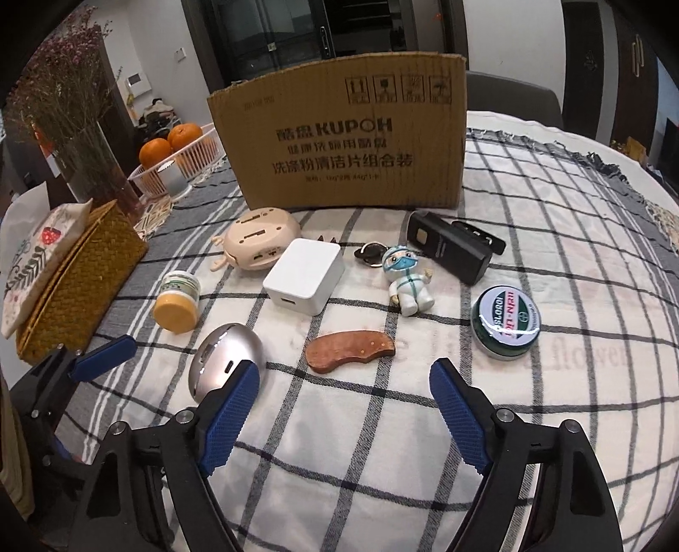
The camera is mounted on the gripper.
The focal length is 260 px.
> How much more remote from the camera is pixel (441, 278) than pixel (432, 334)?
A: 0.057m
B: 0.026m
B
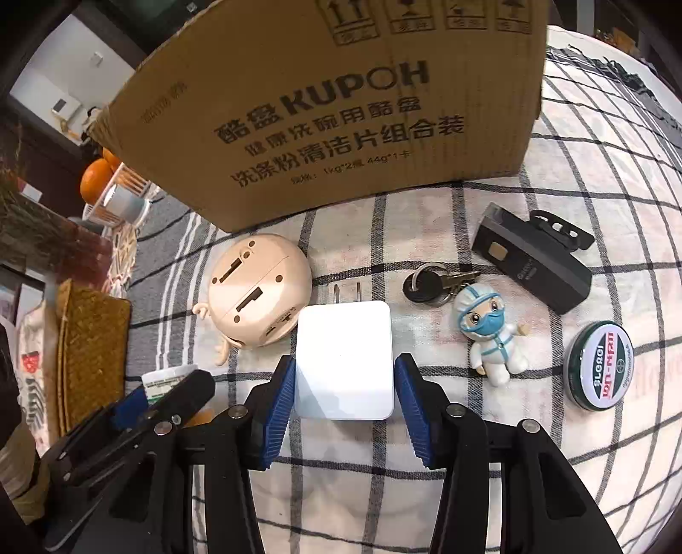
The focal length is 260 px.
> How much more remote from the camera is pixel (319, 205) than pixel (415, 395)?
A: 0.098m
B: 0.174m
A
